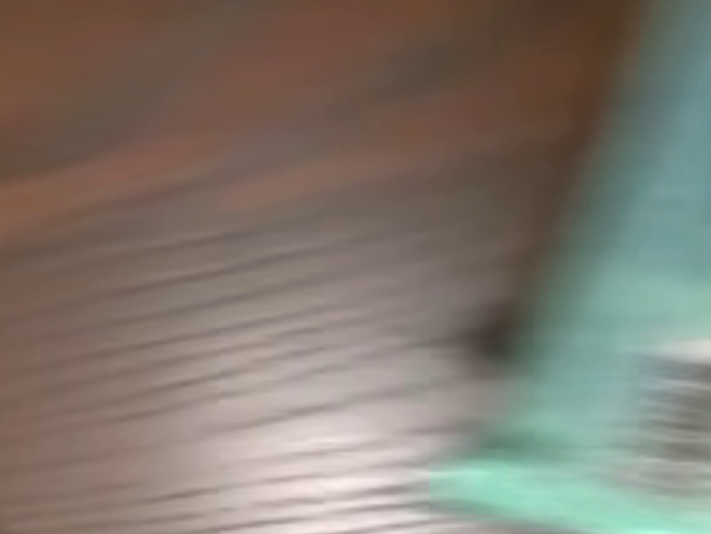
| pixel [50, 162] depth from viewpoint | 17 cm |
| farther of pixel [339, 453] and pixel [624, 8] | pixel [339, 453] |
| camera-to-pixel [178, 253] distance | 17 cm |
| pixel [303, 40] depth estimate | 16 cm |
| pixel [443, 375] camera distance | 17 cm |
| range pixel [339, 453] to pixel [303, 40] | 7 cm |
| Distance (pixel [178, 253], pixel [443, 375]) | 5 cm |
